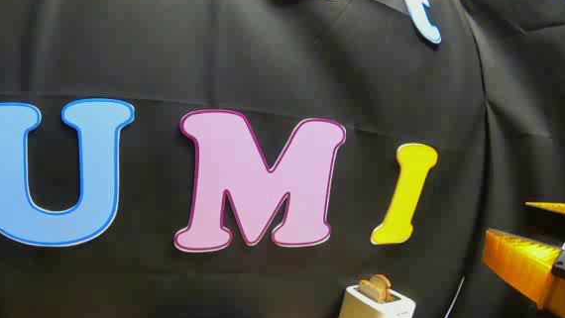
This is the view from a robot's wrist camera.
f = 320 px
> How far does the spot at pixel (x=38, y=10) lie from the point of view of this shot? Reply in plain English.
Seen from the camera, the spot at pixel (x=38, y=10) lies at a depth of 44.3 centimeters.
> What's the depth of the black cloth back wall at (x=156, y=57) in this frame? Reply in plain English.
The range from the camera to the black cloth back wall at (x=156, y=57) is 55.1 centimeters.
> How far is the spot at pixel (x=53, y=73) from where the picture was taken? Reply in plain English.
The depth at the spot at pixel (x=53, y=73) is 46.2 centimeters.
> Looking at this photo, what's the depth of the spot at pixel (x=331, y=289)? Reply in plain English.
From where the picture was taken, the spot at pixel (x=331, y=289) is about 78.6 centimeters away.
> Does the spot at pixel (x=107, y=152) or the spot at pixel (x=189, y=304) sit farther from the camera? Reply in plain English.
Looking at the spot at pixel (x=107, y=152) and the spot at pixel (x=189, y=304), the one further back is the spot at pixel (x=189, y=304).
